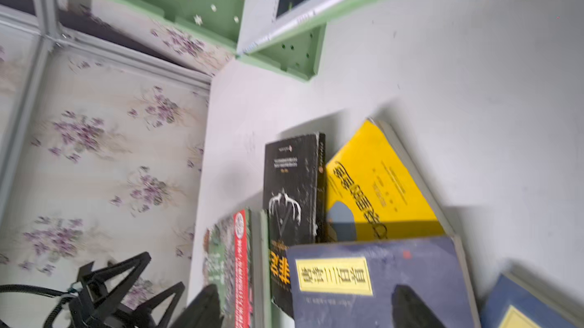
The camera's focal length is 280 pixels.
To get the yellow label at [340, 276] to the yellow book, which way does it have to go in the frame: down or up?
Up.
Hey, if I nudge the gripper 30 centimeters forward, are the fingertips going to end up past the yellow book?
Yes.
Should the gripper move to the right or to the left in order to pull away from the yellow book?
Left.
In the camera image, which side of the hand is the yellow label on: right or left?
Right.
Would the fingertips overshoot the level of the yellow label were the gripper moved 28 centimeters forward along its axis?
Yes.
